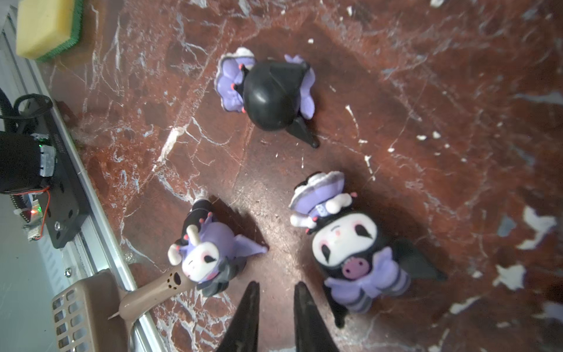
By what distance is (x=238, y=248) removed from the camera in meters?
0.12

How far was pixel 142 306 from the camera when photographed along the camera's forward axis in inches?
6.61

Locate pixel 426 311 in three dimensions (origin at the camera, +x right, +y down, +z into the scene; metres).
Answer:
(0.076, 0.062, 0.098)

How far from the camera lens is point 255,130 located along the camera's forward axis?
0.462 feet

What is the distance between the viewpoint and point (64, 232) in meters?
0.22

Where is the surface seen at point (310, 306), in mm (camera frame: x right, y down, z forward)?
(14, 46, 75)

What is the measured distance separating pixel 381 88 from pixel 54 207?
1.145ft

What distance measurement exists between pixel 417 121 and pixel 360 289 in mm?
83

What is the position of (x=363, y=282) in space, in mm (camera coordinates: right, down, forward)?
(37, 41, 82)

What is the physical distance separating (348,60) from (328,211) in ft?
0.28

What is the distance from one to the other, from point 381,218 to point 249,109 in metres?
0.09

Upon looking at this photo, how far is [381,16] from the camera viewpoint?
0.11m

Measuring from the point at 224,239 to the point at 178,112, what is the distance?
0.376 feet

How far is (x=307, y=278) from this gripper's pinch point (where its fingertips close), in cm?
3.6

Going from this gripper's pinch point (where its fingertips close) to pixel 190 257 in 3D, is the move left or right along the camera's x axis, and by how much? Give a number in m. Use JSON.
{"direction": "left", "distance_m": 0.047}

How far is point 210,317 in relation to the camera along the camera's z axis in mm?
150

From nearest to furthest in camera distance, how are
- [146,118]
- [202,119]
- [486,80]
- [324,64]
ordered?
[486,80] < [324,64] < [202,119] < [146,118]

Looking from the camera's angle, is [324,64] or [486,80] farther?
[324,64]

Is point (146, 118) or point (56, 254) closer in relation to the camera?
point (146, 118)

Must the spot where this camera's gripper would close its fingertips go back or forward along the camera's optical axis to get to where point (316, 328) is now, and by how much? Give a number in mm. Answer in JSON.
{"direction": "back", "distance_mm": 29}

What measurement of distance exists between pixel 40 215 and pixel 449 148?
41.4 cm

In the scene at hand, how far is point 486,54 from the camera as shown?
93 millimetres

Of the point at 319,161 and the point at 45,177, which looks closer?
the point at 319,161

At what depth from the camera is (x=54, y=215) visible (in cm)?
23.1

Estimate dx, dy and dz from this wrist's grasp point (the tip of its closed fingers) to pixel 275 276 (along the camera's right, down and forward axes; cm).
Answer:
(0.2, 1.1, 3.6)

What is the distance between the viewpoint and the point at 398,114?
10.6cm

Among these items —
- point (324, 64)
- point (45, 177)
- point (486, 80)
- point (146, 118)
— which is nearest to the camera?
point (486, 80)
